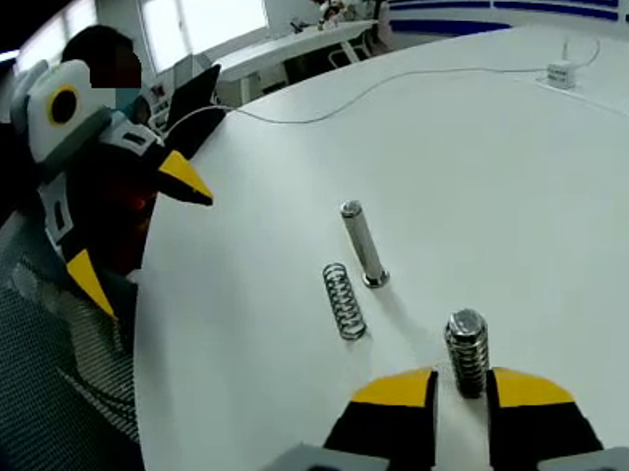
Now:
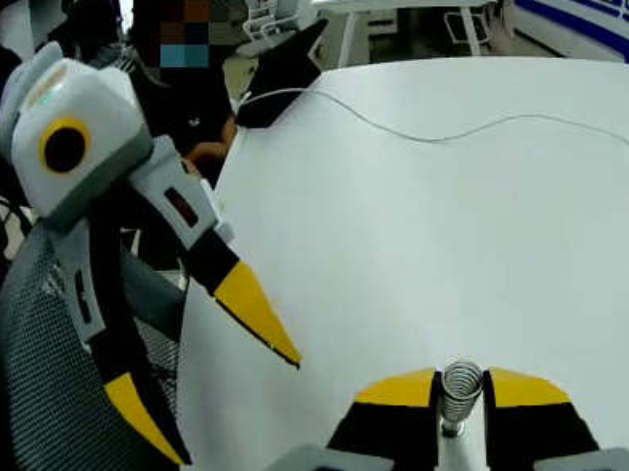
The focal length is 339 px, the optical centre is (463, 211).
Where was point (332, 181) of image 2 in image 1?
[246, 165]
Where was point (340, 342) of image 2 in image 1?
[265, 250]
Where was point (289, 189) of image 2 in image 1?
[212, 182]
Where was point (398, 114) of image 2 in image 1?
[293, 112]
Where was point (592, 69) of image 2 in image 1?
[461, 41]
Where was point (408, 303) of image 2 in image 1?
[318, 206]
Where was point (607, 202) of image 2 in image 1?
[482, 105]
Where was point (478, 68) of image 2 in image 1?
[356, 67]
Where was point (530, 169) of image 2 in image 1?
[409, 106]
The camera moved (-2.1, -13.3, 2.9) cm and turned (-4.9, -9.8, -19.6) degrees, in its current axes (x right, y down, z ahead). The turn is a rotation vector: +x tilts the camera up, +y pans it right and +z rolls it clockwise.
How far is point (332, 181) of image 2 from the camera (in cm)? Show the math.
Same point in image 1: (246, 165)
Lens distortion: too large to triangulate
Depth: about 35.5 cm
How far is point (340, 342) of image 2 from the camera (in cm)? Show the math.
Same point in image 1: (265, 250)
Lens distortion: too large to triangulate
Depth: about 22.5 cm
